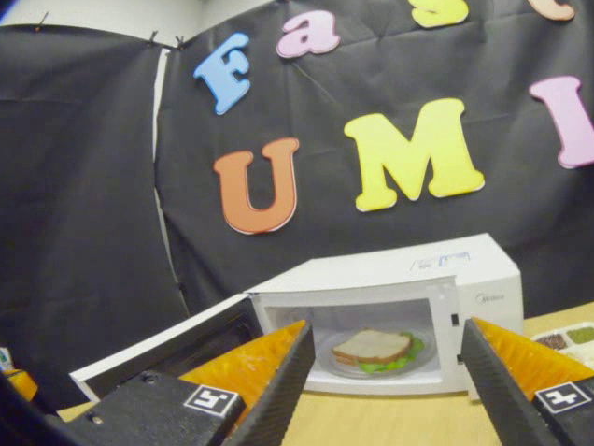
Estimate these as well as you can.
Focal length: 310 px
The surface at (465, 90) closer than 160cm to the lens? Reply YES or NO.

YES.

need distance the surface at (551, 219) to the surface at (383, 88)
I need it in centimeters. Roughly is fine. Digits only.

63

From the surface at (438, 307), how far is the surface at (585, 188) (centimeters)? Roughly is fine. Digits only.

60

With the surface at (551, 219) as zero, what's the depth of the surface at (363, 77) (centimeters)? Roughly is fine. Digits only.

24

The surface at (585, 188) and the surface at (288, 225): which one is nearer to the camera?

surface at (585, 188)

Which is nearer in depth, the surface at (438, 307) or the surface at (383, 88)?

surface at (438, 307)

